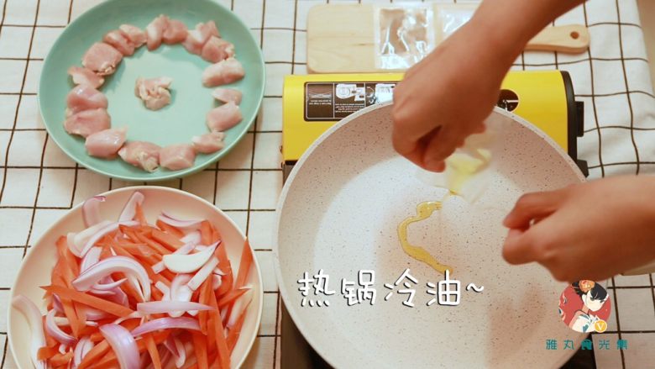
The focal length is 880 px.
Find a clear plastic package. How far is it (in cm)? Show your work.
Pixel: (403, 34)
Opposite edges: (383, 68), (421, 3)
Span in the image = √((421 - 383)² + (68 - 3)²) = 75 px
Actual span ≈ 8.6 cm
Distance from the camera = focal length · actual span / span in the image = 880 · 8.6 / 75 = 100.9 cm
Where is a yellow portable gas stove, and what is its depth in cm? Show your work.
Pixel: (375, 88)
Opposite edges: (285, 106), (579, 103)
Span in the image = √((579 - 285)² + (106 - 103)²) = 294 px
Actual span ≈ 30.0 cm
Distance from the camera = focal length · actual span / span in the image = 880 · 30.0 / 294 = 89.8 cm
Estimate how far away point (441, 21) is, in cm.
99.9
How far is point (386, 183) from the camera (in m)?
0.86
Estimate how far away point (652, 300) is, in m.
0.90
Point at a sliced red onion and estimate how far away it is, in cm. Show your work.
Pixel: (113, 268)
Opposite edges: (73, 281), (147, 273)
Span in the image = √((147 - 73)² + (281 - 273)²) = 74 px
Actual span ≈ 7.1 cm
Distance from the camera = focal length · actual span / span in the image = 880 · 7.1 / 74 = 84.4 cm
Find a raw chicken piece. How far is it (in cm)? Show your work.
Pixel: (87, 122)
Opposite edges: (64, 126), (111, 118)
Span in the image = √((111 - 64)² + (126 - 118)²) = 48 px
Actual span ≈ 5.2 cm
Distance from the camera = focal length · actual span / span in the image = 880 · 5.2 / 48 = 95.3 cm
